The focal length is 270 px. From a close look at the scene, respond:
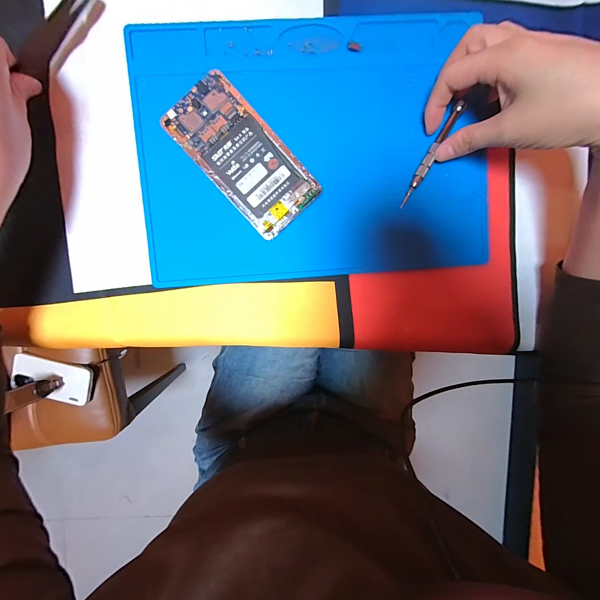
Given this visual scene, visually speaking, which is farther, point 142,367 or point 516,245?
point 142,367

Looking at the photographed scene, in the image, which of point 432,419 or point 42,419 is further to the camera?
point 432,419

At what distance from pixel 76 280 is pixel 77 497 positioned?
4.183 ft

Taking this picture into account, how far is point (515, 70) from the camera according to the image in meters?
0.180

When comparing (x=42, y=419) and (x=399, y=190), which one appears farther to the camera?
(x=42, y=419)

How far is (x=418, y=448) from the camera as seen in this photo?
3.657 ft

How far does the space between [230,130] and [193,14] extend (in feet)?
0.353

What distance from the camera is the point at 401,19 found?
0.248 meters

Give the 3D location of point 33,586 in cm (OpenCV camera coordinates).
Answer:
(-15.6, 16.7, 15.8)

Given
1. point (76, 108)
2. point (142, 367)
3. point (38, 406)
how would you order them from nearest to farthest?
1. point (76, 108)
2. point (38, 406)
3. point (142, 367)

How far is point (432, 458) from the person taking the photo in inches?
42.33

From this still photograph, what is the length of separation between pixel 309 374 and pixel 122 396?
1.522 feet

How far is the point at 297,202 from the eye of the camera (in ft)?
0.817

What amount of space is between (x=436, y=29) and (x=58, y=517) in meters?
1.669

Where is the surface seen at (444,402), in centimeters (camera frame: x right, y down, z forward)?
(54.5, 38.7, 102.3)

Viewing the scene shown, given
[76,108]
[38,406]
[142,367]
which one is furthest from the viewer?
[142,367]

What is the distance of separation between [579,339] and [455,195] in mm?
166

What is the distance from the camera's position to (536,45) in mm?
173

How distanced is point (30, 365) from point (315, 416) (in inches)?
23.37

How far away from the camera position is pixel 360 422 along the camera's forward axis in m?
0.413

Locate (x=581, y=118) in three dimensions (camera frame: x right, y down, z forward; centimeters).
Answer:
(17.2, -11.1, 16.5)

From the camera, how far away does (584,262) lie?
0.702 feet

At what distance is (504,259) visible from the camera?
0.883 ft
